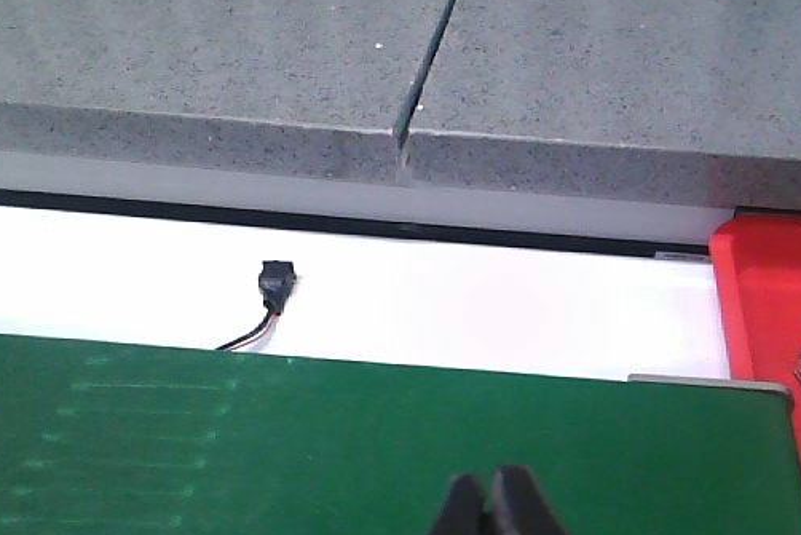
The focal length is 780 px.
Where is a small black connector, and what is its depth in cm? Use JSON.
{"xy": [276, 277], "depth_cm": 51.6}
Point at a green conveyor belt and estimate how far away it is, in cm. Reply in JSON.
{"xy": [185, 497], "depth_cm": 34.2}
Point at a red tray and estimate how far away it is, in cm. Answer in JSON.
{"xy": [781, 265], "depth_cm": 53.4}
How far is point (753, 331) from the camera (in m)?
0.504
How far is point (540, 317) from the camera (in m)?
0.515
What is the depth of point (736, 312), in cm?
47.3
